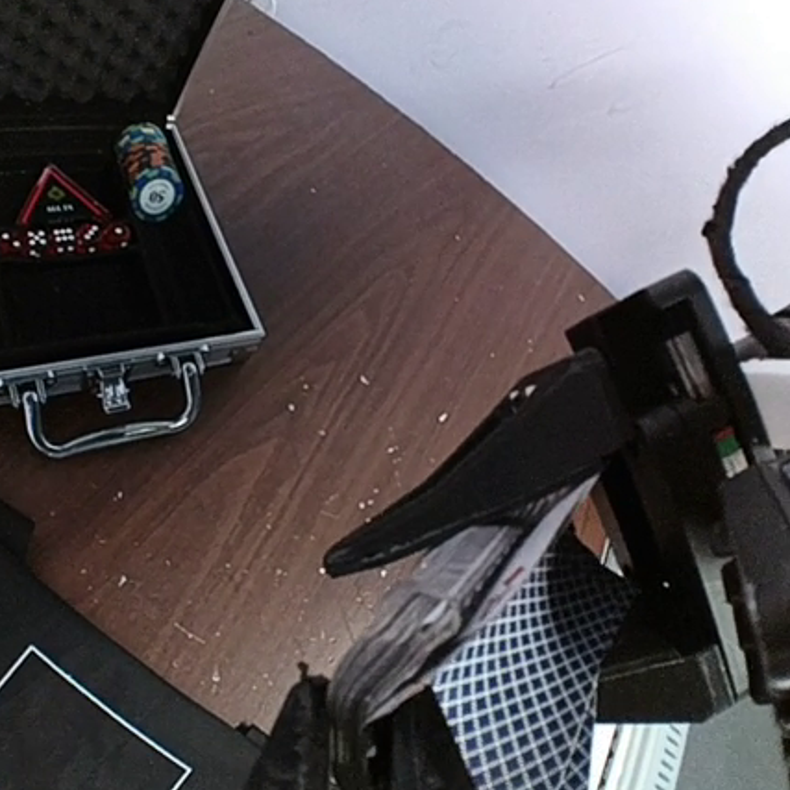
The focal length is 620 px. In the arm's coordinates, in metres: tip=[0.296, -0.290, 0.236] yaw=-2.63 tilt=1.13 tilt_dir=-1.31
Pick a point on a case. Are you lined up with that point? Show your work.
Case: pixel (56, 37)
Going straight down, the gripper lands at: (362, 708)
Offset right in the image ≈ -0.168 m
Offset up in the image ≈ 0.369 m
Image right, in the arm's axes = (cos(yaw), sin(yaw)) = (cos(-2.63), sin(-2.63)) = (-0.872, -0.490)
Image up, in the arm's axes = (-sin(yaw), cos(yaw)) = (0.490, -0.872)
Move = offset right · image right + offset up · image up = -0.168 · (-0.872, -0.490) + 0.369 · (0.490, -0.872) = (0.327, -0.239) m
Goal = tip + move = (0.296, -0.290) + (0.327, -0.239) = (0.623, -0.529) m
Length of the move = √(0.327² + (-0.239)²) = 0.405 m
Lined up (within 0.02 m)? 0.405 ≥ 0.02, so no
